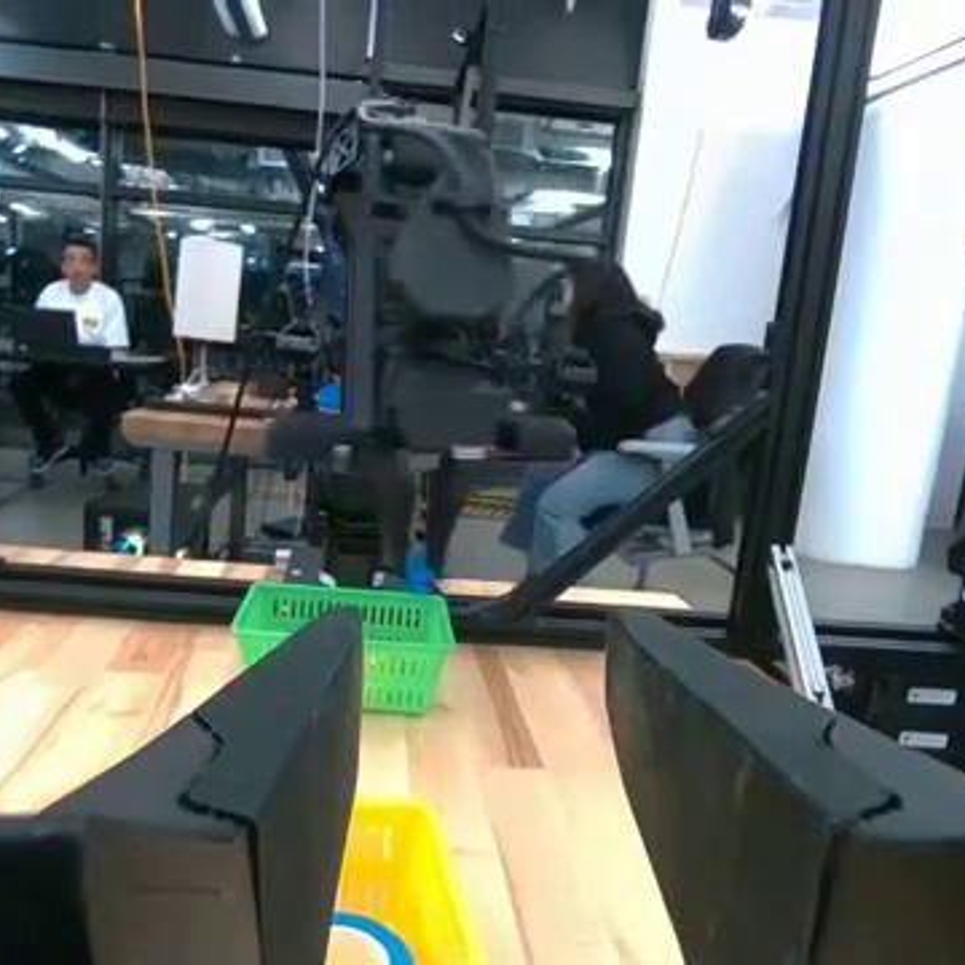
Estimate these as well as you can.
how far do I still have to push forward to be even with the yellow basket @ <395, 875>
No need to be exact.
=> 21 cm
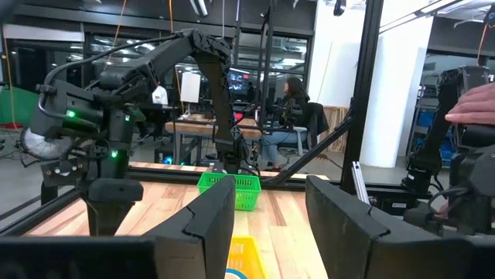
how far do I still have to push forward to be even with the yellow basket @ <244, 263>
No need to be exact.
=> 20 cm
